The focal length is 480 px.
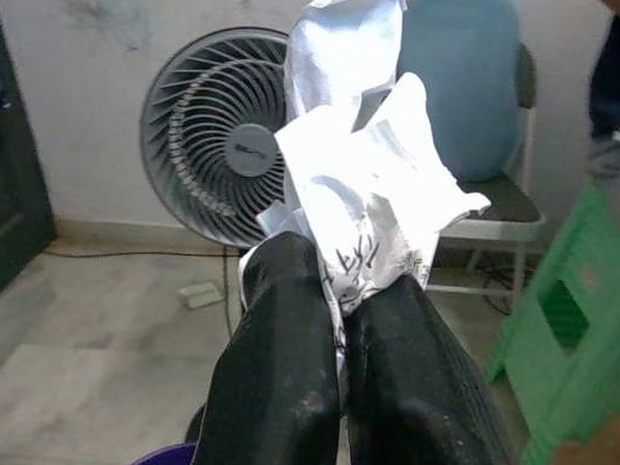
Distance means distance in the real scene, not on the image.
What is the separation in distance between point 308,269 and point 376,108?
0.133ft

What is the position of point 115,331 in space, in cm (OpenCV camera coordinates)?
(-48.5, 24.7, 118.4)

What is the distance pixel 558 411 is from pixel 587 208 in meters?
0.356

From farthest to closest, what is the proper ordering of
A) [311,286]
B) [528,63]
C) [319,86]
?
[528,63] > [319,86] > [311,286]

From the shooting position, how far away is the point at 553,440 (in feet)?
2.840

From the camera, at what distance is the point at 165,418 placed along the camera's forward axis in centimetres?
98.1

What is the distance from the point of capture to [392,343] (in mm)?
63

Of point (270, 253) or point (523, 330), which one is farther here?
point (523, 330)

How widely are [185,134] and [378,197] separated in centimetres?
51.6

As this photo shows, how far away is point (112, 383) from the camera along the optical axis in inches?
41.30

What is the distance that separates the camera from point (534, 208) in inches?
41.21

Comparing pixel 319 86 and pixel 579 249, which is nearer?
pixel 319 86

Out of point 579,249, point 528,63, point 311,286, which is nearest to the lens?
point 311,286

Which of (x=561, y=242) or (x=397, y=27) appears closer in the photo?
(x=397, y=27)

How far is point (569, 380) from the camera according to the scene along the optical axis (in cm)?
84.1

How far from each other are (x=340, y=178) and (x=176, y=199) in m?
0.526

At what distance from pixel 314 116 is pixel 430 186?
2.5 centimetres

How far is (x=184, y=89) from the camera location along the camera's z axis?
0.538 metres

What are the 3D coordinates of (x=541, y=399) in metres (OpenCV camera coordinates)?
(0.429, 0.311, 0.916)

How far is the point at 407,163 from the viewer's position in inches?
3.45

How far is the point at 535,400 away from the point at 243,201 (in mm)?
708

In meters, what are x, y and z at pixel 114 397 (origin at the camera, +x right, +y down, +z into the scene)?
(-0.419, 0.355, 1.016)

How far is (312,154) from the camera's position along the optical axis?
0.085 meters
